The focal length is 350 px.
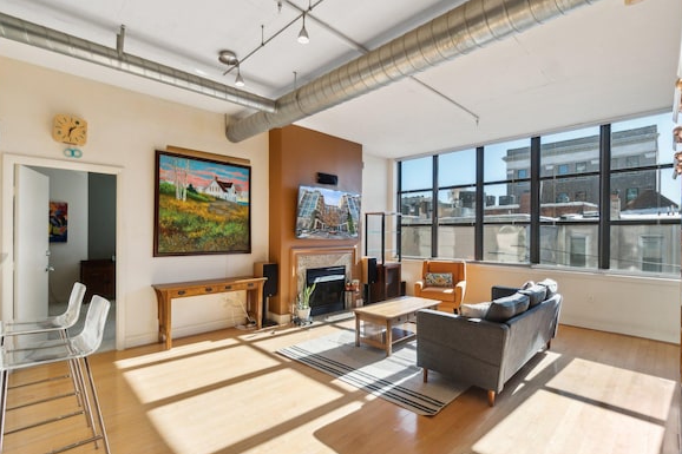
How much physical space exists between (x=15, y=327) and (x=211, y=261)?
2381mm

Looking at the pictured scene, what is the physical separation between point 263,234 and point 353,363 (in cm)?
268

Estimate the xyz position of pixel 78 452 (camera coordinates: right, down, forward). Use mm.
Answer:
(-1742, 1498, 2302)

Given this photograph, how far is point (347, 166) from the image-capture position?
6.44m

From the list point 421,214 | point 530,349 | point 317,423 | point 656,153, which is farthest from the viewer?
point 421,214

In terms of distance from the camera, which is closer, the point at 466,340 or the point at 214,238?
the point at 466,340

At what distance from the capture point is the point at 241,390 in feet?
10.3

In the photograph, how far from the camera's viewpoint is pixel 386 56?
2.88 meters

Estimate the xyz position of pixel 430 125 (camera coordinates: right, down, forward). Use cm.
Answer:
(143, -162, 553)

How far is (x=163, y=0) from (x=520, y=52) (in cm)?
308

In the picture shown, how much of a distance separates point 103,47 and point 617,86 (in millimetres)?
5331

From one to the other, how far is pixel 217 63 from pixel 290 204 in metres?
2.40

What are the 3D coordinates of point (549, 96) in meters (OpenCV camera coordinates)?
(2.60, -1.63, 4.27)

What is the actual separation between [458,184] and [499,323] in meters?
4.52

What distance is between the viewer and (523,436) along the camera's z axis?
8.01ft

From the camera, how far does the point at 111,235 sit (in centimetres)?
711

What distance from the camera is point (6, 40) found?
3.27 metres

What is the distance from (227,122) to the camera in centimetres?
518

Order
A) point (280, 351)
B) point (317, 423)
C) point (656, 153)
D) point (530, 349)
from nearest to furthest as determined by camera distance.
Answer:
point (317, 423), point (530, 349), point (280, 351), point (656, 153)

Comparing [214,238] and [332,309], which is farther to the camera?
[332,309]

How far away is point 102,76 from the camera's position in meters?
3.94

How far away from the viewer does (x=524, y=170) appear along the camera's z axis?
605 cm

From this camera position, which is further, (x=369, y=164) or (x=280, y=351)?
(x=369, y=164)
